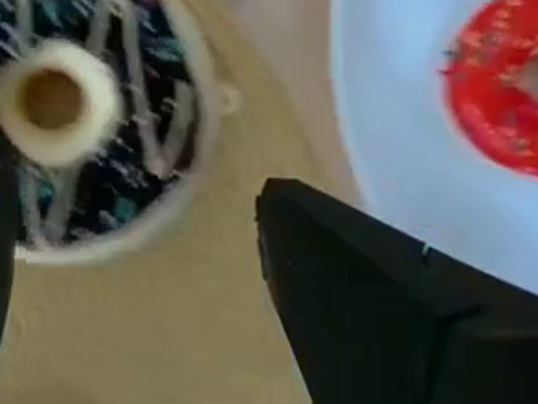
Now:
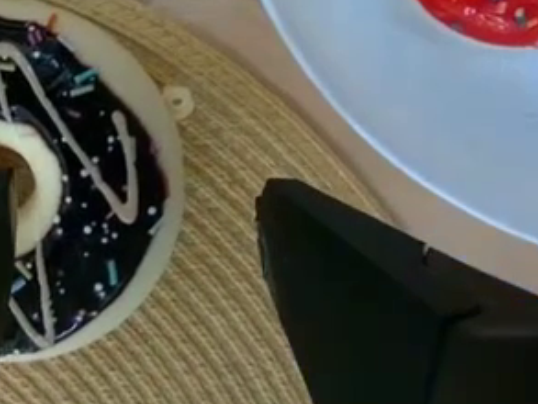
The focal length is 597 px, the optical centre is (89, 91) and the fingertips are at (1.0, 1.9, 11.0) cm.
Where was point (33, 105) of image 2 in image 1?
[118, 50]
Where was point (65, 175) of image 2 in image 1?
[124, 118]
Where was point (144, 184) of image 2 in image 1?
[182, 151]
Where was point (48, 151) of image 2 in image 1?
[113, 91]
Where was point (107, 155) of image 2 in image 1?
[162, 113]
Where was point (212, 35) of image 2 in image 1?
[268, 60]
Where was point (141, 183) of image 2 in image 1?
[182, 149]
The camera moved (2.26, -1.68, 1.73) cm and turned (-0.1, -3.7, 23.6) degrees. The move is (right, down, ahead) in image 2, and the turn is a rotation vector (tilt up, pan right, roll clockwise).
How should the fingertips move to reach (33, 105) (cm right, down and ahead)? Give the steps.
Same point in image 1: (118, 50)
Lens distortion: small
Corrected for the turn = (118, 50) rotated by (0.1, 3.7, -23.6) degrees = (137, 33)
Disparity in x = 137 - 33 = 104 px
Pixels from centre = 137 - 89 = 48 px
Depth = (focal length · move right - pixels from centre · move ahead) / disparity = (597 · 2.26 - 48 · 1.73) / 104 = (1349.22 - 83.04) / 104 = 1266.18 / 104 = 12.2 cm
Right of the camera = (x - centre x) · depth / focal length = (33 - 89) · 12.2 / 597 = -1.1 cm
Down from the camera = (y - centre y) · depth / focal length = (105 - 91) · 12.2 / 597 = 0.3 cm
From the fingertips = (right, down, depth) - fingertips = (-1.1, 0.3, 12.2) - (1.0, 1.9, 11.0) = (-2.1, -1.6, 1.2) cm
Between the fingers? no
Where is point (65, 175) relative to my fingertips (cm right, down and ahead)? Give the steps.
Same point in image 1: (124, 118)
Lens distortion: small
Corrected for the turn = (124, 118) rotated by (0.1, 3.7, -23.6) degrees = (170, 93)
Disparity in x = 170 - 65 = 105 px
Pixels from centre = 170 - 89 = 81 px
Depth = (focal length · move right - pixels from centre · move ahead) / disparity = (597 · 2.26 - 81 · 1.73) / 105 = (1349.22 - 140.13) / 105 = 1209.09 / 105 = 11.5 cm
Right of the camera = (x - centre x) · depth / focal length = (65 - 89) · 11.5 / 597 = -0.5 cm
Down from the camera = (y - centre y) · depth / focal length = (175 - 91) · 11.5 / 597 = 1.6 cm
From the fingertips = (right, down, depth) - fingertips = (-0.5, 1.6, 11.5) - (1.0, 1.9, 11.0) = (-1.5, -0.3, 0.5) cm
Between the fingers? maybe
